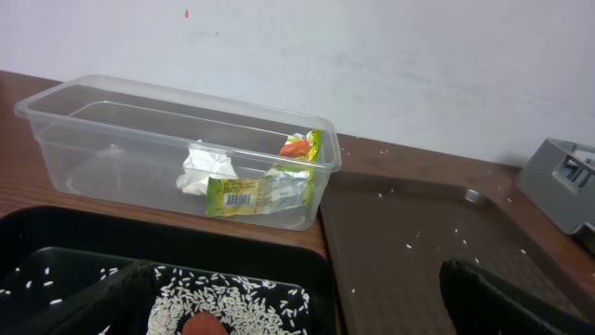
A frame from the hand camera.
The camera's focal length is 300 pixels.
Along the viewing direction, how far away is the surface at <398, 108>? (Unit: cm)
roughly 60.8 centimetres
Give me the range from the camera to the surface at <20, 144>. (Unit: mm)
roughly 390 millimetres
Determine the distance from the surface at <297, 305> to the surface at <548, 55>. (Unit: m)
roughly 0.636 metres
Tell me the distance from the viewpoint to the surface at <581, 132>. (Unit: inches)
roughly 24.8 inches
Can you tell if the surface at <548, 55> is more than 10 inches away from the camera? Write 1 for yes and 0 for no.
1
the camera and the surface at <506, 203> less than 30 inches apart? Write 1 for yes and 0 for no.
1
